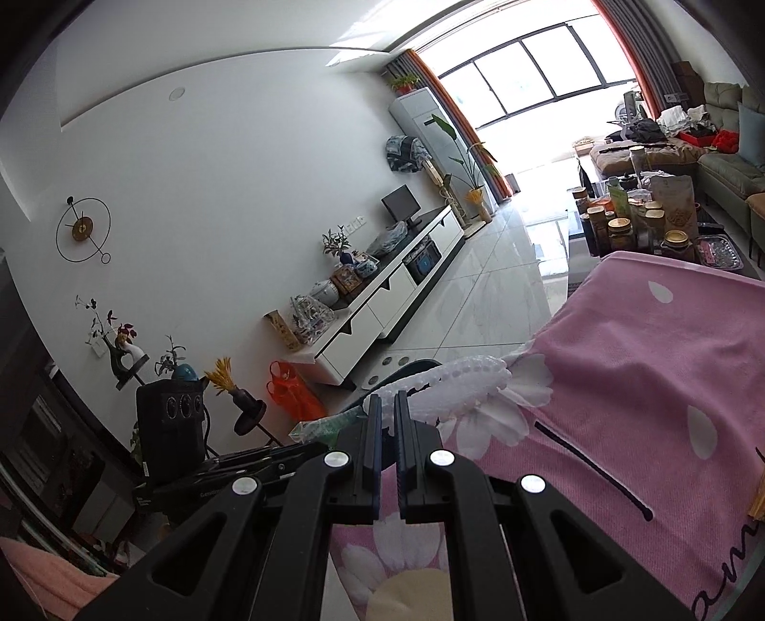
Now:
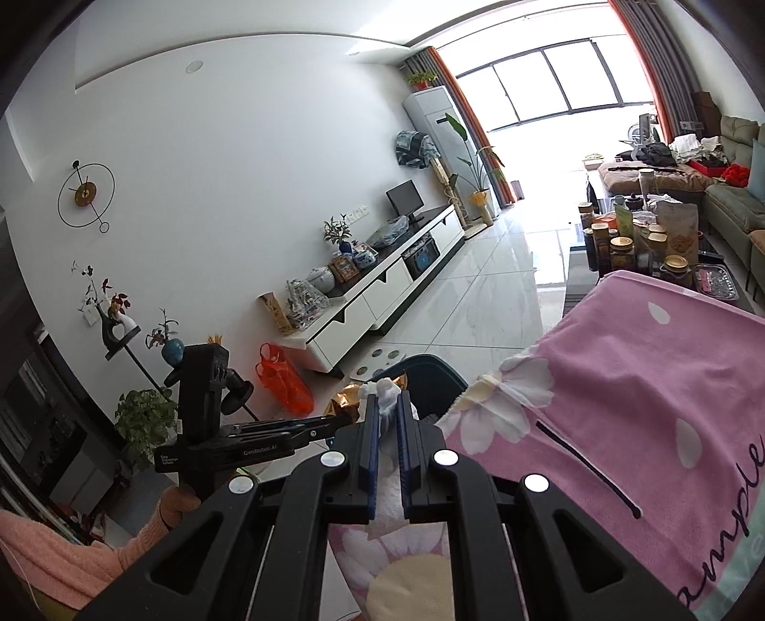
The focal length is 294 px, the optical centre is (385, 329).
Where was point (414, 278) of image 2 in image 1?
[417, 283]
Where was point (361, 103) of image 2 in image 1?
[347, 113]
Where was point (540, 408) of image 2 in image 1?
[538, 407]
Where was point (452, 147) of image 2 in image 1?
[443, 148]
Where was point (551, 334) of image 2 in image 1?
[547, 327]
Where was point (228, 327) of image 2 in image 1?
[236, 349]
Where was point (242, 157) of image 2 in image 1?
[234, 179]
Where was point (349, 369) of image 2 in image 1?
[361, 379]
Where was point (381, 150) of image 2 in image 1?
[372, 158]
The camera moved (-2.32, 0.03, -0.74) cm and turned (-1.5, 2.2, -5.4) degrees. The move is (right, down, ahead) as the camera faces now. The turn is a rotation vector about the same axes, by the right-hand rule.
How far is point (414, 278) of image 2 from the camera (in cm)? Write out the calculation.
Match in image 1: (417, 283)
Lens distortion: small
Corrected for the turn = (417, 283) rotated by (1.5, -2.2, 5.4) degrees = (410, 278)
Shift in x = 410 - 414 = -4 px, too small to triangulate
Estimated depth ≈ 211.2 cm
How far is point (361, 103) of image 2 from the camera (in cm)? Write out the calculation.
Match in image 1: (347, 113)
Lens distortion: too large to triangulate
Estimated depth ≈ 220.8 cm
